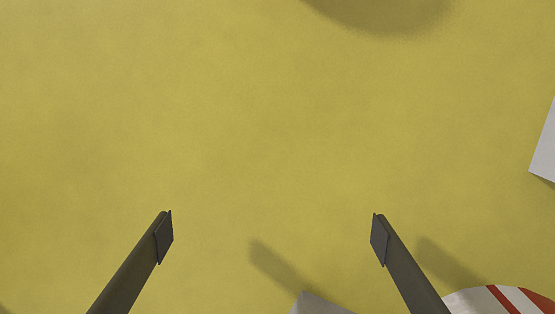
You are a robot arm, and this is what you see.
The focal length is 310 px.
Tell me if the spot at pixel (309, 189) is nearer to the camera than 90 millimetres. no
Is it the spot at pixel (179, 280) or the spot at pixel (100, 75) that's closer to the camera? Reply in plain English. The spot at pixel (100, 75) is closer to the camera.
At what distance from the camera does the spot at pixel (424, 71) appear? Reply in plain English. I'd estimate 114 millimetres.
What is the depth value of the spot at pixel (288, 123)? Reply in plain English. Estimated at 122 millimetres.
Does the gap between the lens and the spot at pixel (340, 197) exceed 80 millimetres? yes
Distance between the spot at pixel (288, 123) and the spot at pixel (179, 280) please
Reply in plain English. I'd say 88 millimetres.
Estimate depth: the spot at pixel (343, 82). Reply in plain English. The spot at pixel (343, 82) sits about 117 millimetres away.
